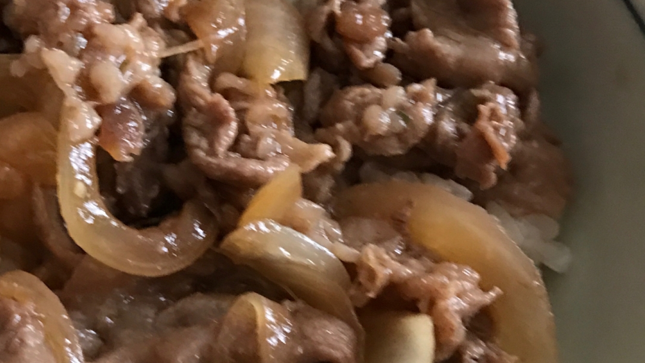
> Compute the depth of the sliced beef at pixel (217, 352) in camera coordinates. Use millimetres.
Its depth is about 256 millimetres.
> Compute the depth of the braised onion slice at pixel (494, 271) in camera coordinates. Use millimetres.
Its depth is about 267 millimetres.
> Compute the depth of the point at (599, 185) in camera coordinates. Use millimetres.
Its depth is about 288 millimetres.
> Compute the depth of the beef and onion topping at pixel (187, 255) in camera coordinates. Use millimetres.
Its depth is about 263 millimetres.
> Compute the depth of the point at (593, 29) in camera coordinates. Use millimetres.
Its depth is about 283 millimetres.
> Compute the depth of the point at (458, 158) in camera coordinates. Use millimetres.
Its depth is about 279 millimetres.
